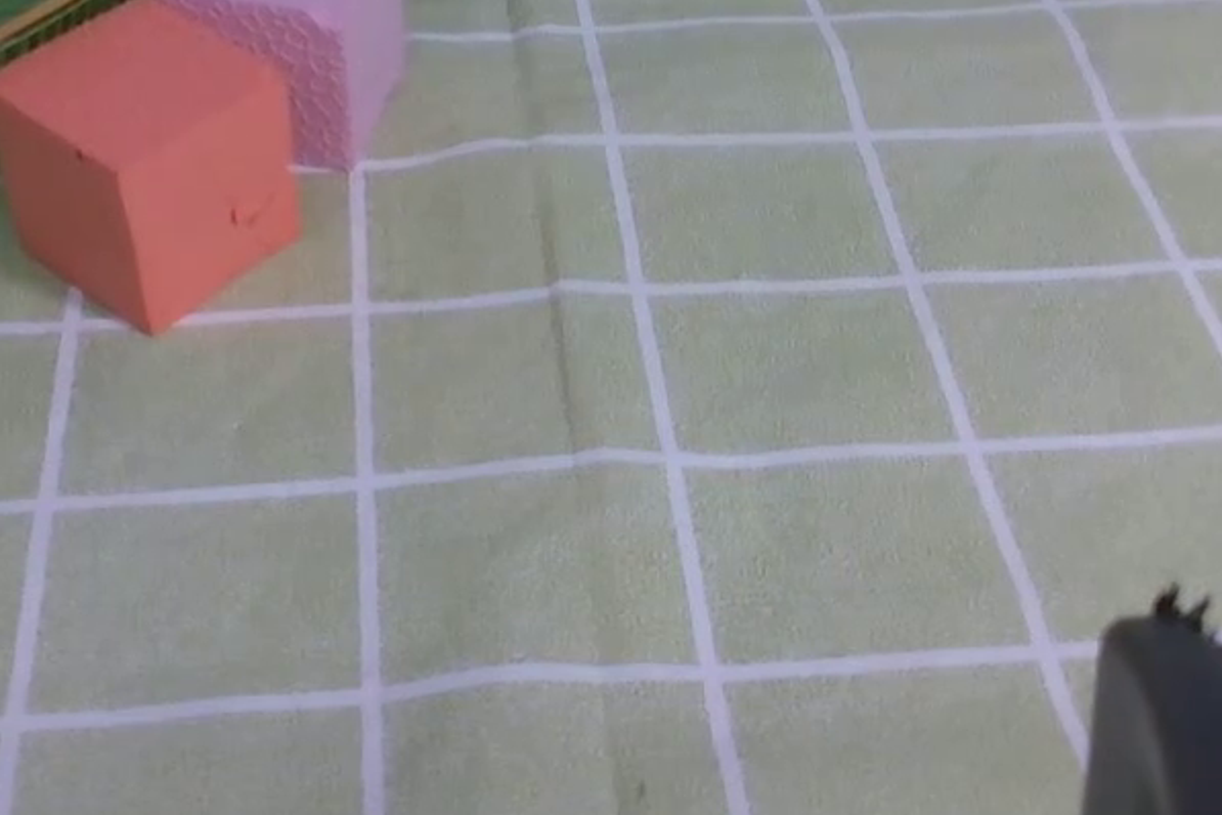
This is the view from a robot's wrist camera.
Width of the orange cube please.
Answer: about 56mm
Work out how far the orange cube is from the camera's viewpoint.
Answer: about 315mm
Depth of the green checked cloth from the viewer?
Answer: about 369mm
